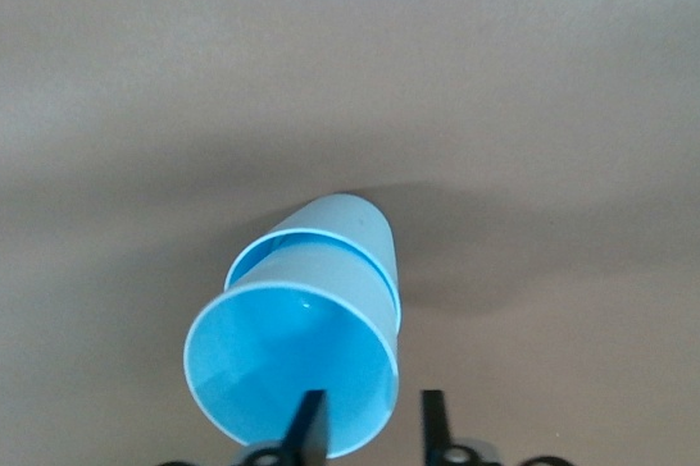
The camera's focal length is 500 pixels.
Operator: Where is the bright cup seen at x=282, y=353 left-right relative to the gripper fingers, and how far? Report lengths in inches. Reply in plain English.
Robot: The lateral offset of the bright cup seen at x=282, y=353 from the gripper fingertips is 1.8 inches to the left.
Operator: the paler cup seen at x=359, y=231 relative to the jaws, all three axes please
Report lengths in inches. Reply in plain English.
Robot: The move that takes the tool tip to the paler cup seen at x=359, y=231, in its own frame, is 0.4 inches to the left, 2.1 inches up and 2.4 inches forward.
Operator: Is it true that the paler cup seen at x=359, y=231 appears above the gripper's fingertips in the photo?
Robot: Yes.
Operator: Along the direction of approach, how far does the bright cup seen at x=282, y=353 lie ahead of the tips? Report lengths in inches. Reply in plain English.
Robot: The along-axis distance from the fingertips to the bright cup seen at x=282, y=353 works out to 2.5 inches.
